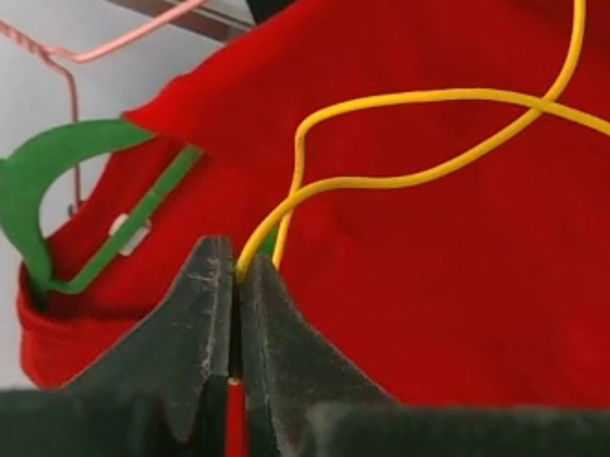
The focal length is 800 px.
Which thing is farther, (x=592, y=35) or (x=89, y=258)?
(x=89, y=258)

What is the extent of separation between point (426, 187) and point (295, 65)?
95 mm

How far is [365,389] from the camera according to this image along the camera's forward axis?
8.8 centimetres

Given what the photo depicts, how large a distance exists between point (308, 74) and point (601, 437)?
0.894 feet

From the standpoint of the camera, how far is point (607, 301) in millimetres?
436

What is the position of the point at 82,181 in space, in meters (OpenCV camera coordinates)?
(-0.112, -0.024, 0.389)

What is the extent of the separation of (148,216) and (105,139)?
5.5 centimetres

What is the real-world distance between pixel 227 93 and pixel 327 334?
0.19 meters

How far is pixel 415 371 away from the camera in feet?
1.59

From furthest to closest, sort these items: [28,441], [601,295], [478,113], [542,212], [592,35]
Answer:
[601,295], [542,212], [478,113], [592,35], [28,441]

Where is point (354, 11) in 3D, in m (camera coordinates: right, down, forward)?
(0.017, -0.076, 0.277)

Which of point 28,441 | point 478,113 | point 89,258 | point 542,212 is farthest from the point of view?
point 89,258

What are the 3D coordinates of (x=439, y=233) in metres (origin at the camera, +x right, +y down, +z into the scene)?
(0.063, 0.001, 0.386)

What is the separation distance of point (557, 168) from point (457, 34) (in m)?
0.09

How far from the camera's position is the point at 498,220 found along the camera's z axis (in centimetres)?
37.9

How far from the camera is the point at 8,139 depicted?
48.9 cm

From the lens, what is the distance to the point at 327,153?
335 mm

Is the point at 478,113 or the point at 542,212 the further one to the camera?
the point at 542,212

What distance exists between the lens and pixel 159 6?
1.222 feet

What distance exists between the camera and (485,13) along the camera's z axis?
276 millimetres

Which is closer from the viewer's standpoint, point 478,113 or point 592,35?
point 592,35

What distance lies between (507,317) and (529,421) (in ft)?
1.41

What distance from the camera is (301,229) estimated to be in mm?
376
